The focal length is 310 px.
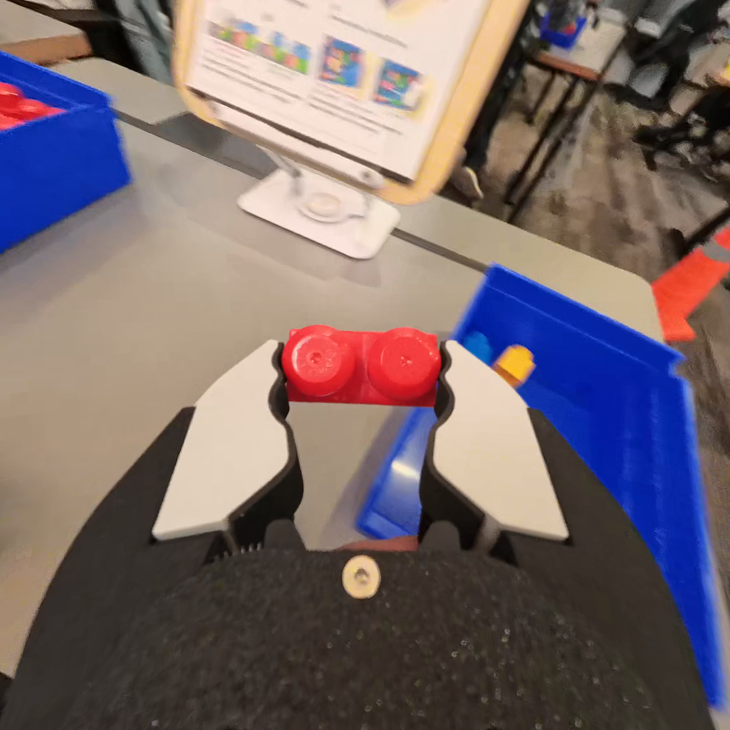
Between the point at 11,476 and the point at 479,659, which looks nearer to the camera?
the point at 479,659

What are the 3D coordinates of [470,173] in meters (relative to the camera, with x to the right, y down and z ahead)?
(0.680, -1.229, 1.966)

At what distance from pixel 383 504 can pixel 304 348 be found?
0.219 m

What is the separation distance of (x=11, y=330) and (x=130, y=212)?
21.6cm

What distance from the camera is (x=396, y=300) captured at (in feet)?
1.399

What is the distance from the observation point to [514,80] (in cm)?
141.9

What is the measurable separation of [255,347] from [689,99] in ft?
22.495

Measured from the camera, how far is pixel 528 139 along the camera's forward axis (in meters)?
2.906

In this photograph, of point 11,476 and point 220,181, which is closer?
point 11,476

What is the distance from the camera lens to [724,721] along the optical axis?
0.783 ft

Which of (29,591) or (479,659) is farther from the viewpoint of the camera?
(29,591)

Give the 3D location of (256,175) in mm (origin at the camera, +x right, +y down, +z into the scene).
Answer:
(-187, -327, 528)

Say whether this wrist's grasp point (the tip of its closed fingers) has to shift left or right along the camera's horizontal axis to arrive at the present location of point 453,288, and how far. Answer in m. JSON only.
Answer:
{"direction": "right", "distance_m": 0.134}

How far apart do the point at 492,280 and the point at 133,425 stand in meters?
0.392

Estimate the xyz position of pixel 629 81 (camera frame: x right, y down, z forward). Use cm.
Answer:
(366.9, -393.3, 424.9)

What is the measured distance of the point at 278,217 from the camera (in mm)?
471

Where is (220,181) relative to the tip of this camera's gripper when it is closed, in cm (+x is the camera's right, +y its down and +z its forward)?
(-23.5, -28.9, 35.6)

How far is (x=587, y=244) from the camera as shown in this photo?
79.30 inches

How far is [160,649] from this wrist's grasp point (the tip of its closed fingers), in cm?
11.6

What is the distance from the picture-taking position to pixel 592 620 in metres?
0.048

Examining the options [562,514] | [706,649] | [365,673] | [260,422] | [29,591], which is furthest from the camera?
[29,591]

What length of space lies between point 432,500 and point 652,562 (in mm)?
40

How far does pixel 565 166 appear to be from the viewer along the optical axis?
1811 millimetres

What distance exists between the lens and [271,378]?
100 millimetres

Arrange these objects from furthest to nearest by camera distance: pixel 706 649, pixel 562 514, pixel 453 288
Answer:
pixel 453 288 > pixel 706 649 > pixel 562 514

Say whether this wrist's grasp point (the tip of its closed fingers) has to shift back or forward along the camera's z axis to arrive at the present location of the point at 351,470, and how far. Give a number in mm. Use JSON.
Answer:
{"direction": "forward", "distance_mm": 149}

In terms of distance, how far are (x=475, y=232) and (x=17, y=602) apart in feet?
2.251
